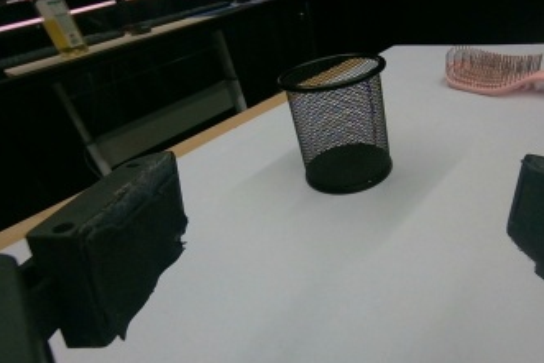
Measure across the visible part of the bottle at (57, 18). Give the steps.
Real size ~ 8.0 cm
Endpoints: (45, 24), (70, 13)
Size in the image = sqrt((70 - 45)**2 + (24 - 13)**2) = 27 px
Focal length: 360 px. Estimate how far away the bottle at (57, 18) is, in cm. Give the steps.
Depth = focal length * real size / size in the image = 360 * 8.0 / 27 = 106.7 cm
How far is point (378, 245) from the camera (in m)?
0.253
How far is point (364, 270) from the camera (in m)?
0.237
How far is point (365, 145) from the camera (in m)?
0.296
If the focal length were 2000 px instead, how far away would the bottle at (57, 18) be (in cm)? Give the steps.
Depth = focal length * real size / size in the image = 2000 * 8.0 / 27 = 592.6 cm
